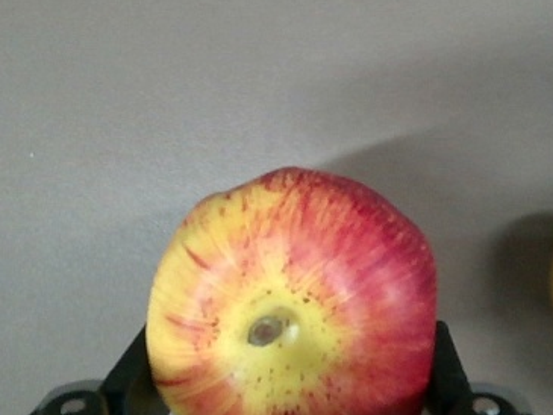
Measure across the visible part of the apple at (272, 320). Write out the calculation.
True size ≈ 6.3 cm
Edges: (150, 296), (432, 352)
Size in the image = √((432 − 150)² + (352 − 296)²) = 288 px
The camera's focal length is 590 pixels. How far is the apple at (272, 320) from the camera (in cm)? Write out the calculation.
Distance = focal length × true size ÷ size in the image = 590 × 6.3 ÷ 288 = 12.9 cm
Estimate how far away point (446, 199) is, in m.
0.218
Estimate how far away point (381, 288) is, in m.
0.122
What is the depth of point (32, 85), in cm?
23.6
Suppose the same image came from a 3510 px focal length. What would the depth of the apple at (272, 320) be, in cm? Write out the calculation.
Distance = focal length × true size ÷ size in the image = 3510 × 6.3 ÷ 288 = 76.8 cm
